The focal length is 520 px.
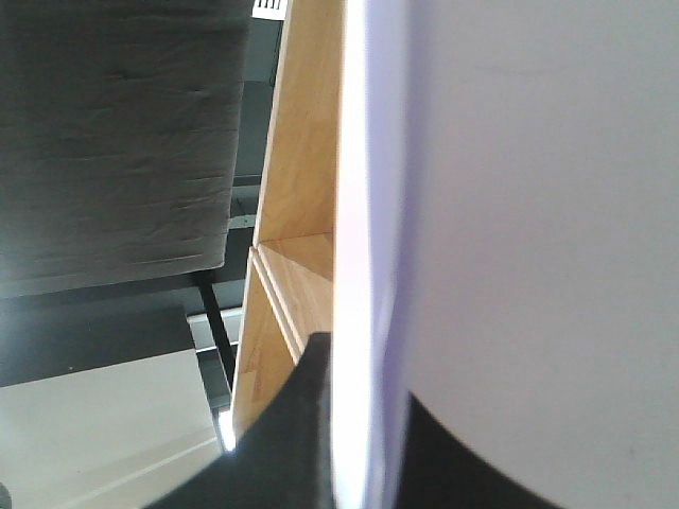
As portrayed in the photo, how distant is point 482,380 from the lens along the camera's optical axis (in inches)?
9.14

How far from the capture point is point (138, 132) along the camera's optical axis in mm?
873

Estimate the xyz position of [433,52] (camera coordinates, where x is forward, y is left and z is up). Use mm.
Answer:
(184, -33, 64)

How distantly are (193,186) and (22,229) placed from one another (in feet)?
0.908

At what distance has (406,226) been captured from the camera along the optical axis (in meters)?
0.197

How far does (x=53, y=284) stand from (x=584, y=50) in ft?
3.046

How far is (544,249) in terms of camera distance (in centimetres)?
21.8

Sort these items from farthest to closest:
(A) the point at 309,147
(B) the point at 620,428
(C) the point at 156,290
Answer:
(C) the point at 156,290 → (A) the point at 309,147 → (B) the point at 620,428

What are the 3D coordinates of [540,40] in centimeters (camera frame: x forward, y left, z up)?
(20.2, -7.6, 7.4)

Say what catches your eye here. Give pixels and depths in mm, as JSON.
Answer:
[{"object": "white paper", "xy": [530, 211], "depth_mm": 218}]

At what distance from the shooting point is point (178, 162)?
92.8 cm

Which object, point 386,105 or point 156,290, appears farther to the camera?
point 156,290

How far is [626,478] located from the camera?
22.1 cm

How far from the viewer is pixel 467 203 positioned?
0.233m

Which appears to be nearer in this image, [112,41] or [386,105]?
[386,105]

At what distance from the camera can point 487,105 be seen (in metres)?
0.212

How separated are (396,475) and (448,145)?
173 millimetres

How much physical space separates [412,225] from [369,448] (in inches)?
5.56
